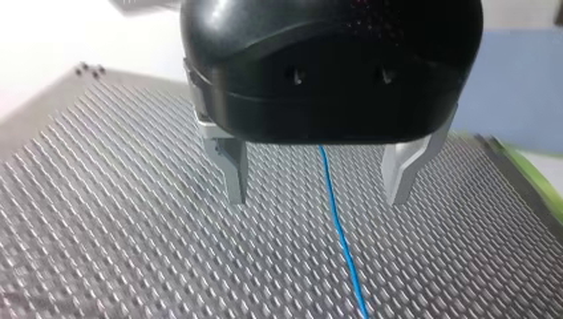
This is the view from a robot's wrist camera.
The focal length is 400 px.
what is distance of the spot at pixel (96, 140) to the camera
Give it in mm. ~556 millimeters.
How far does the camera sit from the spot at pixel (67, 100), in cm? ~63.7 centimeters.
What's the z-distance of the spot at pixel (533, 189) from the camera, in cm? ~66.3 centimeters.
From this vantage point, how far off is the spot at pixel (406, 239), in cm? ~49.2 centimeters.
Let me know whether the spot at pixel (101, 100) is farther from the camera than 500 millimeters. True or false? True.
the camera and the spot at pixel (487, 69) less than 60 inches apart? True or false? True.
